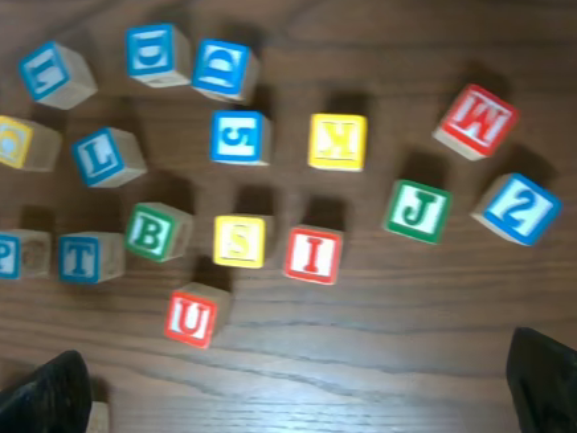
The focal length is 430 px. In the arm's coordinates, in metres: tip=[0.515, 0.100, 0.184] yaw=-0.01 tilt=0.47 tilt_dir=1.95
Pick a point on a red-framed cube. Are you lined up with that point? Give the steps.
Red-framed cube: pixel (312, 253)
Spot straight below the gripper: (336, 280)
Gap right in the image ≈ -0.014 m
Gap up in the image ≈ 0.015 m
Image right, in the arm's axes = (cos(yaw), sin(yaw)) = (cos(-0.01), sin(-0.01)) = (1.000, -0.010)
Image up, in the arm's axes = (-sin(yaw), cos(yaw)) = (0.010, 1.000)
Move = gap right · image right + gap up · image up = -0.014 · (1.000, -0.010) + 0.015 · (0.010, 1.000) = (-0.014, 0.015) m
Goal = tip + move = (0.515, 0.100) + (-0.014, 0.015) = (0.501, 0.115) m
Distance to move = √((-0.014)² + 0.015²) = 0.021 m
Lined up (within 0.02 m)? 0.021 ≥ 0.02, so no
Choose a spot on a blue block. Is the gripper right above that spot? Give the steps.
Blue block: pixel (240, 127)
Spot straight below the gripper: (336, 280)
Gap right in the image ≈ -0.058 m
Gap up in the image ≈ 0.089 m
Image right, in the arm's axes = (cos(yaw), sin(yaw)) = (cos(-0.01), sin(-0.01)) = (1.000, -0.010)
Image up, in the arm's axes = (-sin(yaw), cos(yaw)) = (0.010, 1.000)
Move = gap right · image right + gap up · image up = -0.058 · (1.000, -0.010) + 0.089 · (0.010, 1.000) = (-0.057, 0.090) m
Goal = tip + move = (0.515, 0.100) + (-0.057, 0.090) = (0.458, 0.190) m
Distance to move = √((-0.057)² + 0.090²) = 0.107 m
Lined up (within 0.02 m)? 0.107 ≥ 0.02, so no
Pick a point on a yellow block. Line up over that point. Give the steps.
Yellow block: pixel (339, 130)
Spot straight below the gripper: (336, 280)
Gap right in the image ≈ 0.001 m
Gap up in the image ≈ 0.086 m
Image right, in the arm's axes = (cos(yaw), sin(yaw)) = (cos(-0.01), sin(-0.01)) = (1.000, -0.010)
Image up, in the arm's axes = (-sin(yaw), cos(yaw)) = (0.010, 1.000)
Move = gap right · image right + gap up · image up = 0.001 · (1.000, -0.010) + 0.086 · (0.010, 1.000) = (0.002, 0.086) m
Goal = tip + move = (0.515, 0.100) + (0.002, 0.086) = (0.517, 0.186) m
Distance to move = √(0.002² + 0.086²) = 0.086 m
Lined up before moving (within 0.02 m)? 0.086 ≥ 0.02, so no
